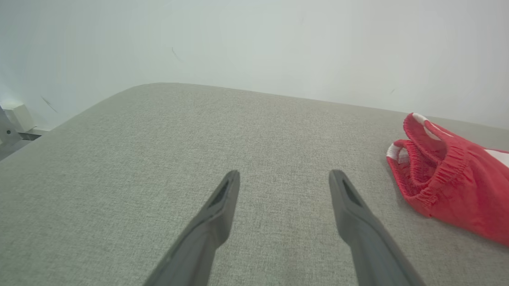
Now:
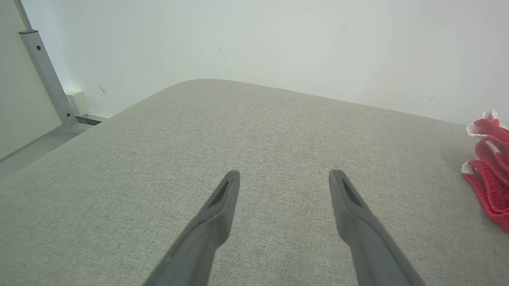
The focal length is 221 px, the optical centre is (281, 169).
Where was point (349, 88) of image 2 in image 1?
[311, 84]
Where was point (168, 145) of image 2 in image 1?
[104, 163]
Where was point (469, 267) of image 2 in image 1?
[432, 268]
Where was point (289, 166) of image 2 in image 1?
[242, 175]
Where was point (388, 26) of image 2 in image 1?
[343, 20]
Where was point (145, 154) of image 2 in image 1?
[75, 176]
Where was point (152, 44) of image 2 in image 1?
[96, 48]
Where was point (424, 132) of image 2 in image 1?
[384, 126]
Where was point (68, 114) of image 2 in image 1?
[8, 131]
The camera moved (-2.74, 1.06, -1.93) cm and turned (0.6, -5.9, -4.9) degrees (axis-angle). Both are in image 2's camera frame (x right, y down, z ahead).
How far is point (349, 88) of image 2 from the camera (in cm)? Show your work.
Same point in image 1: (311, 84)
Lens distortion: small
Corrected for the turn = (311, 84) rotated by (-0.6, 5.9, 4.9) degrees = (342, 89)
Disparity in x = 342 - 349 = -7 px, too small to triangulate
Estimated depth ≈ 61.9 cm
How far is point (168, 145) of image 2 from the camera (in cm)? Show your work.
Same point in image 1: (104, 163)
Lens distortion: too large to triangulate
Estimated depth ≈ 27.5 cm
